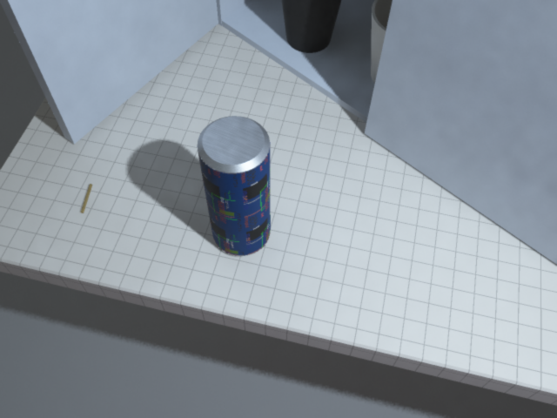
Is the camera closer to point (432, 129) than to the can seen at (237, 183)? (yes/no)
no

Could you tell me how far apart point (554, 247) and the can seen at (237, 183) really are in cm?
approximately 28.8 cm

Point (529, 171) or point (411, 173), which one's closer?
point (529, 171)

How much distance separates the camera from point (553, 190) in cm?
approximately 45.7 cm

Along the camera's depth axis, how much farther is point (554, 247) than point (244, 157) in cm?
approximately 9.2 cm

